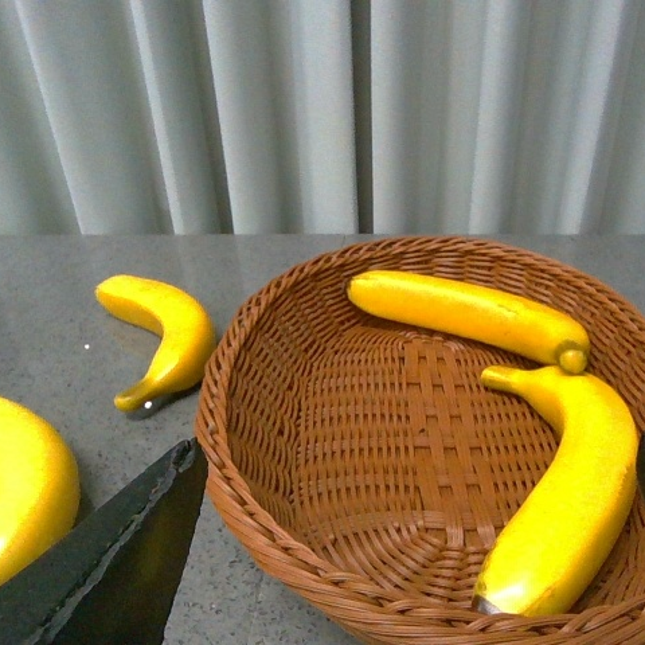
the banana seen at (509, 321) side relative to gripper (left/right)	right
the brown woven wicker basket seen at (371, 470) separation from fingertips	20 centimetres
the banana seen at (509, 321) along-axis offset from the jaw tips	24 centimetres
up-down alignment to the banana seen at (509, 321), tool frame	11 centimetres down
